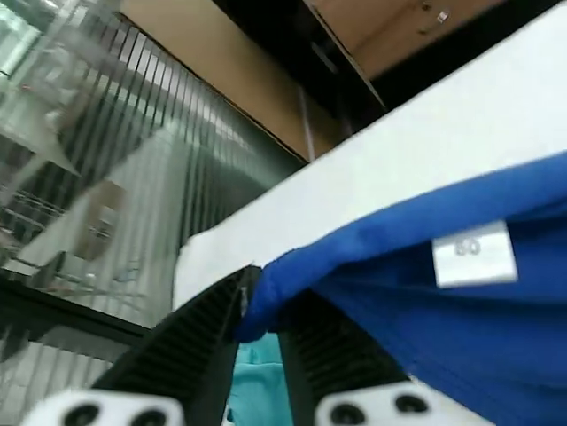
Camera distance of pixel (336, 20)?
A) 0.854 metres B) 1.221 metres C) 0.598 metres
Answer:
B
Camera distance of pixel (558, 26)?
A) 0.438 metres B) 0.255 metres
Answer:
A
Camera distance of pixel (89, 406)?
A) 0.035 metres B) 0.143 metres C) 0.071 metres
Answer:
C
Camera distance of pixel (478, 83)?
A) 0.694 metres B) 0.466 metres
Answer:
B
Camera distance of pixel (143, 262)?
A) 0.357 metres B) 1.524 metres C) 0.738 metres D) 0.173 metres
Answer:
C
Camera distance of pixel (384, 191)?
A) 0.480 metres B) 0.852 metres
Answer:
A
